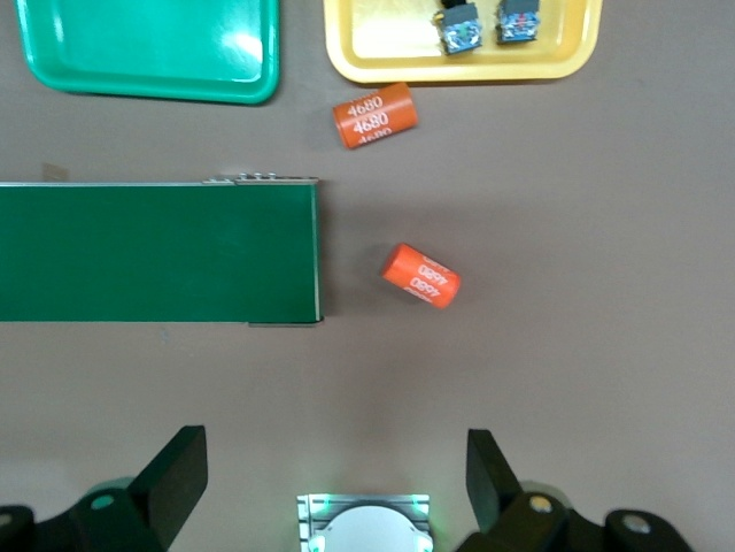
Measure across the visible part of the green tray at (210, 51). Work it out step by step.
Physical span: about 25.3 cm
Opposite edges: (24, 51), (278, 51)
Apparent span = 278 - 24 = 254 px
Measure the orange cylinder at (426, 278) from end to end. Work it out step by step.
Physical span: about 8.6 cm
Opposite edges: (388, 257), (454, 295)
Apparent span = sqrt((454 - 388)^2 + (295 - 257)^2) = 76 px
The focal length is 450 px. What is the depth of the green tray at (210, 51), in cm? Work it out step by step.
Depth = focal length * physical span / apparent span = 450 * 25.3 / 254 = 44.8 cm
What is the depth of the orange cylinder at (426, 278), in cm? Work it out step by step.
Depth = focal length * physical span / apparent span = 450 * 8.6 / 76 = 50.9 cm
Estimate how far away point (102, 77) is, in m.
0.459
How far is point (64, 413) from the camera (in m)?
0.616
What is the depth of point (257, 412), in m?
0.611
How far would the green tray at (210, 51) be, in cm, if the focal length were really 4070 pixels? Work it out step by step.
Depth = focal length * physical span / apparent span = 4070 * 25.3 / 254 = 405.4 cm
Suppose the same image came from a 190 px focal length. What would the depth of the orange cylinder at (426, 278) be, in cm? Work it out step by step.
Depth = focal length * physical span / apparent span = 190 * 8.6 / 76 = 21.5 cm
